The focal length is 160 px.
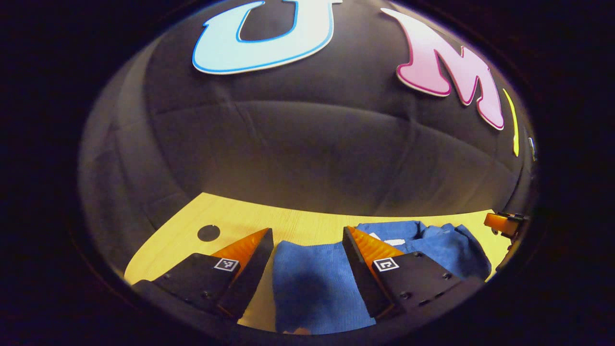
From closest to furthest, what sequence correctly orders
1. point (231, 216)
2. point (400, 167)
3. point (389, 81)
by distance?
1. point (389, 81)
2. point (400, 167)
3. point (231, 216)

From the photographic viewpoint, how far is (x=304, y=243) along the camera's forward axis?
0.249 metres

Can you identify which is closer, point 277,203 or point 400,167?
point 400,167

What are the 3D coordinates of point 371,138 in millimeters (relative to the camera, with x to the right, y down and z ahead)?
(100, -70, 220)

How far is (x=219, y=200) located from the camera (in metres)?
0.350

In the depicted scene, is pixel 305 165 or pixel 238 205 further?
pixel 238 205

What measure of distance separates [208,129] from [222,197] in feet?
0.670

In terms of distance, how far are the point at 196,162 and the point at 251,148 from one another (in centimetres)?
17.8

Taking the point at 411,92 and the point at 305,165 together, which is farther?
the point at 305,165

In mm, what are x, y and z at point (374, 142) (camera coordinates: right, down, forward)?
(106, -64, 222)

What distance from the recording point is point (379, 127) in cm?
20.6

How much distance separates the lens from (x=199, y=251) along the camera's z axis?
0.201m

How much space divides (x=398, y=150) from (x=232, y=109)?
0.295 meters

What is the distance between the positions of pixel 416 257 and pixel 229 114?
322 millimetres

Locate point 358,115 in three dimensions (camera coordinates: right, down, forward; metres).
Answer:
(0.075, -0.105, 0.202)

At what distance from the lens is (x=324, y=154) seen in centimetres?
25.0

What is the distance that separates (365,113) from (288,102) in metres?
0.117

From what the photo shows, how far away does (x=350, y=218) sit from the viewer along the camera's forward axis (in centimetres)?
31.5

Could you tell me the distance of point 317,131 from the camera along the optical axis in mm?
228

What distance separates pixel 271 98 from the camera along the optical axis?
8.03 inches

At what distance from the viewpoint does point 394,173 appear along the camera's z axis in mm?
248

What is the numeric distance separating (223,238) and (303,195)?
19.2 centimetres

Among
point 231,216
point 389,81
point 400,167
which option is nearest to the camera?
point 389,81
